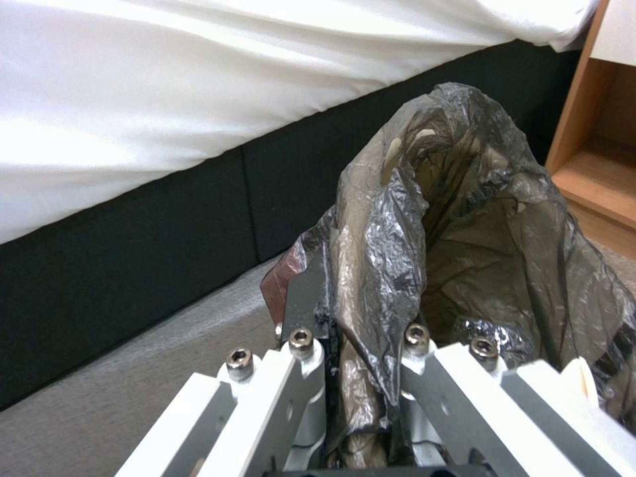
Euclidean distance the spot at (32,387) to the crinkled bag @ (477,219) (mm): 484
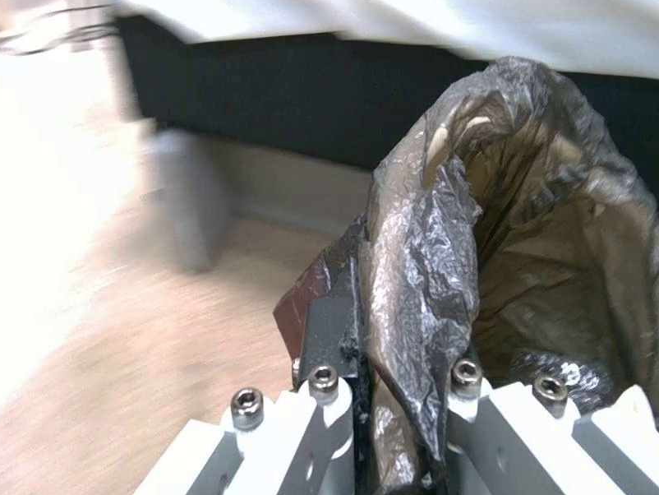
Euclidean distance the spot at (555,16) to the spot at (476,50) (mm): 63
